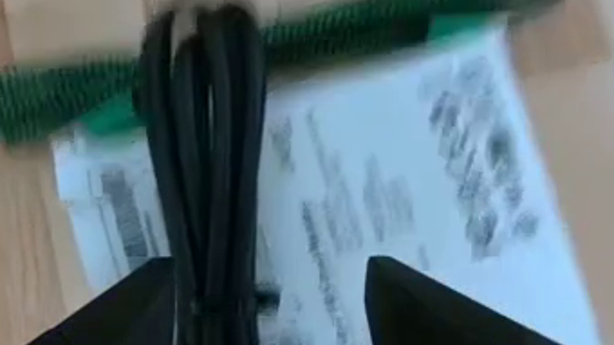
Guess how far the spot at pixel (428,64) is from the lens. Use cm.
15.1 centimeters.
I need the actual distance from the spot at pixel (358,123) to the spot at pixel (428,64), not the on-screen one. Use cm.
2.3 centimeters.
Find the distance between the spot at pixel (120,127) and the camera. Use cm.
15.2 centimeters.
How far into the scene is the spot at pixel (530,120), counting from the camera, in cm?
18.6 centimeters.
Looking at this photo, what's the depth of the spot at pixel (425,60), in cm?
15.1 centimeters.
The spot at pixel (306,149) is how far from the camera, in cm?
14.6 centimeters.
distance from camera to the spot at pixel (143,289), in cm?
8.6 centimeters.
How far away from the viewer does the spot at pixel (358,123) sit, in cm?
14.8 centimeters.
